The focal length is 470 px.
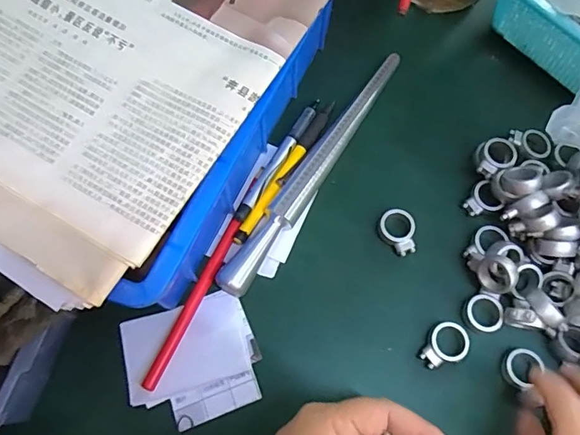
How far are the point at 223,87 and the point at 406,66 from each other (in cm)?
20.4

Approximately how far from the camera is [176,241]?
0.817 feet

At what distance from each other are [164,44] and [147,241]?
0.11m

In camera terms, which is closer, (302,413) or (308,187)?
(302,413)

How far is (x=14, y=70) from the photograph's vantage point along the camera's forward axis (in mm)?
265

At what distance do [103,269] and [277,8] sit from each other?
0.17 metres

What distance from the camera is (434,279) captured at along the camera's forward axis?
0.33 meters

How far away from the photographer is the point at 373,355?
0.31 metres

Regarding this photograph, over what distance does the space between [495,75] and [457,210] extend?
13.3cm

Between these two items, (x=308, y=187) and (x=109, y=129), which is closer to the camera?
(x=109, y=129)

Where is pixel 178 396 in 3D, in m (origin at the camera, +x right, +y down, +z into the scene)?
(-0.070, 0.113, 0.301)

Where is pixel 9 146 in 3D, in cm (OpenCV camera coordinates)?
(-14.6, -3.7, 25.3)

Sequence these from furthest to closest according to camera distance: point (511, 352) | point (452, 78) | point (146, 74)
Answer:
point (452, 78) → point (511, 352) → point (146, 74)

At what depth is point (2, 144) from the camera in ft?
0.83

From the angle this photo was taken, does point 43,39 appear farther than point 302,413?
Yes

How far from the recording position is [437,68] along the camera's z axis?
1.309 ft

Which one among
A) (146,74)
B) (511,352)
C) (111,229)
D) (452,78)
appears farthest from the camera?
(452,78)

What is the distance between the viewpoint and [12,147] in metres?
0.25

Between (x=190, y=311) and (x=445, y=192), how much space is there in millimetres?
208

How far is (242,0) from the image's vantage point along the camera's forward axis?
275 millimetres

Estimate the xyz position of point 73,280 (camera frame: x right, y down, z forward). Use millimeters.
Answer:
(-103, 30, 230)

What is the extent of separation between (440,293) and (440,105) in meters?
0.16

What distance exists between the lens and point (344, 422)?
23.6 cm
